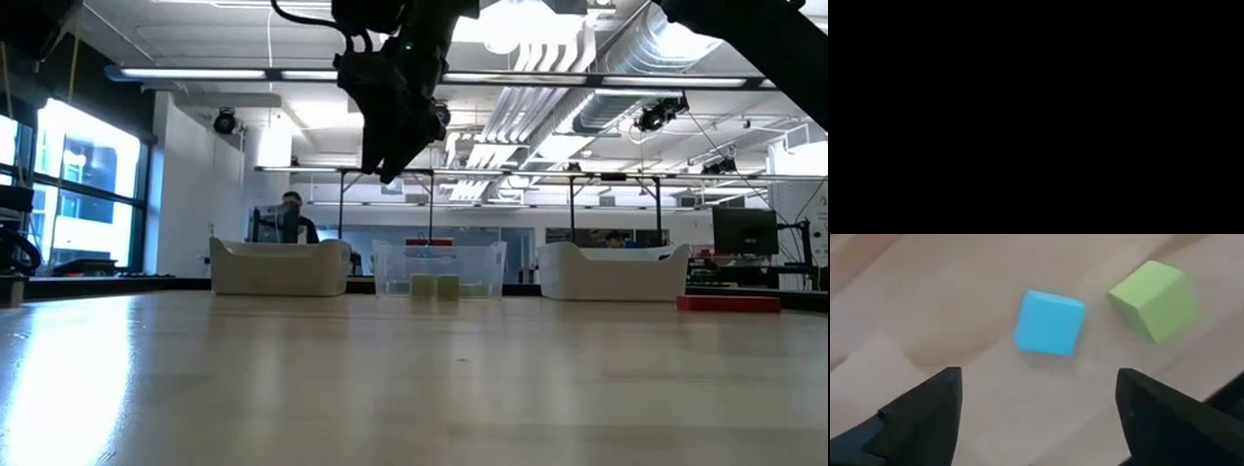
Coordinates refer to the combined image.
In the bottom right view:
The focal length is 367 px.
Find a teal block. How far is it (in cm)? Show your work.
Pixel: (1050, 322)
Edge pixels: (1017, 318), (1081, 330)
Apparent size = √((1081 - 1017)² + (330 - 318)²) = 65 px
Physical size ≈ 3.6 cm
Distance from the camera = focal length · physical size / apparent size = 367 · 3.6 / 65 = 20.3 cm
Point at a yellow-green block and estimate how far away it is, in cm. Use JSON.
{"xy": [1154, 299], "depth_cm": 18.2}
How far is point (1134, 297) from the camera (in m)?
0.190
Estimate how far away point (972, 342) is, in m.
0.200
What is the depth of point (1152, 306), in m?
0.183
